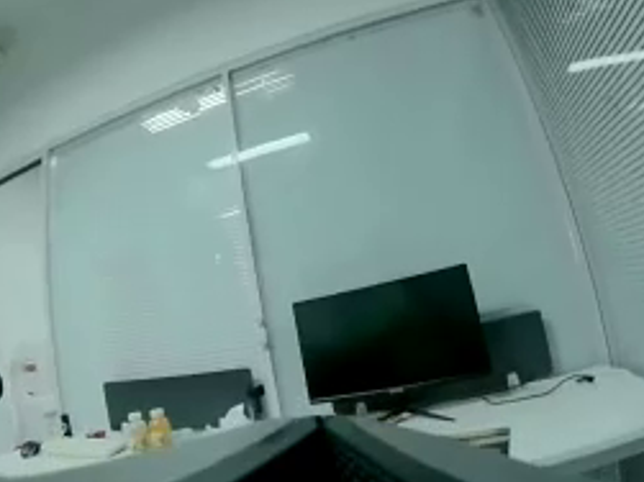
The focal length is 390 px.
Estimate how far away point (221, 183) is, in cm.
159.8
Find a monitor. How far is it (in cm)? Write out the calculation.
Pixel: (406, 332)
Opposite edges: (300, 353), (479, 318)
Size in the image = √((479 - 300)² + (353 - 318)²) = 182 px
Physical size ≈ 58.6 cm
Depth = focal length × physical size / size in the image = 390 × 58.6 / 182 = 125.6 cm
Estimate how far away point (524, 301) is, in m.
1.261
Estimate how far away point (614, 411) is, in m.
0.746
